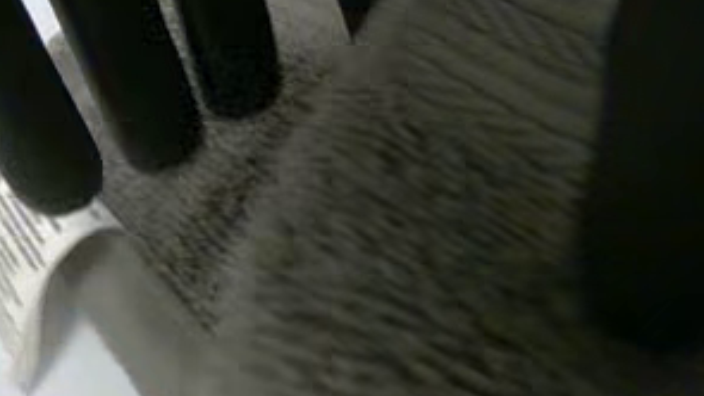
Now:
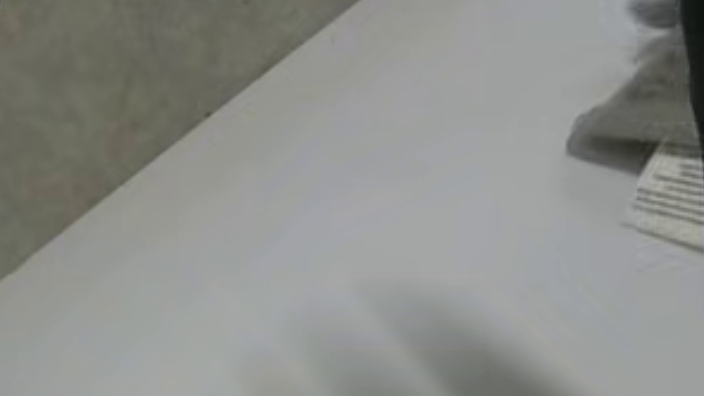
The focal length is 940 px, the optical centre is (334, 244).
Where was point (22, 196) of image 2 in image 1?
out of view
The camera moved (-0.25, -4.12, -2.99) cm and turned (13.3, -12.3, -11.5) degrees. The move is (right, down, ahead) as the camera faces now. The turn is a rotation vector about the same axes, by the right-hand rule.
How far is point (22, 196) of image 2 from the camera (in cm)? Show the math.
Match in image 1: out of view, so can't triangulate
Estimated depth ≈ 67.7 cm
